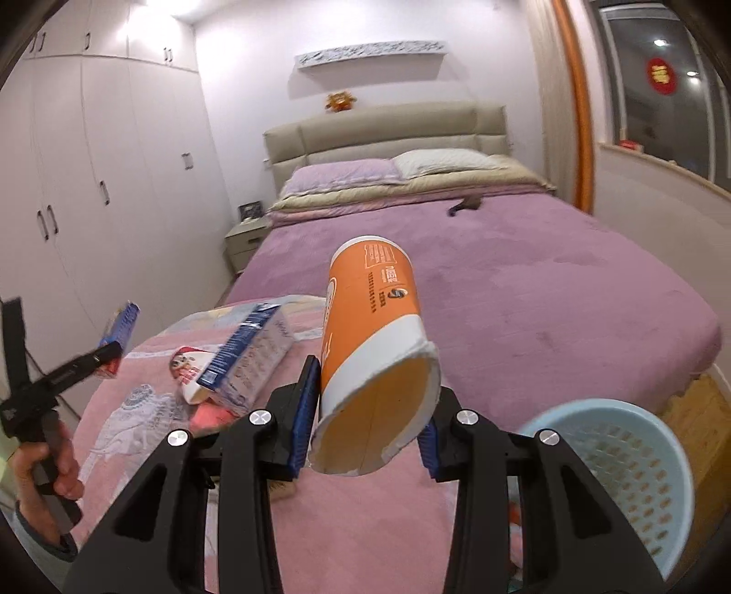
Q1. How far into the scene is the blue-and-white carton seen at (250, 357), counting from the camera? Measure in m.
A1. 0.279 m.

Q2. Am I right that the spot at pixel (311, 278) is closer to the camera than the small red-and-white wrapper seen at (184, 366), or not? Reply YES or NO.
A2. NO.

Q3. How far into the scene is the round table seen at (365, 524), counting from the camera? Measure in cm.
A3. 16.6 cm.

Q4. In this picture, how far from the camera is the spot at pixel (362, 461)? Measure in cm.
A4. 8.8 cm.

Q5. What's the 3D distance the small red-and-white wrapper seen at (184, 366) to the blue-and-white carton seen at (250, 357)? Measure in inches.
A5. 3.9 in.

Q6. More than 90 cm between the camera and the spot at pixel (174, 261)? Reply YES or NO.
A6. YES.

